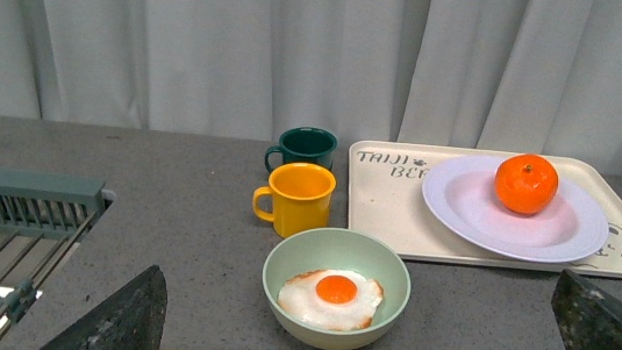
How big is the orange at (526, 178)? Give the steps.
True span ≈ 7.8 cm
Edge pixels: (526, 154), (526, 214)
Apparent span = 214 - 154 = 60 px
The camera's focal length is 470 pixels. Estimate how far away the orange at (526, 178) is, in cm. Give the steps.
Depth = focal length × true span / apparent span = 470 × 7.8 / 60 = 61.1 cm
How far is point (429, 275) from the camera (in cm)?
51.7
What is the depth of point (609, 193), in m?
0.67
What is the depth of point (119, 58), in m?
0.71
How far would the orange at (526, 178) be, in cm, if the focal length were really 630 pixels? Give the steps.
Depth = focal length × true span / apparent span = 630 × 7.8 / 60 = 81.9 cm
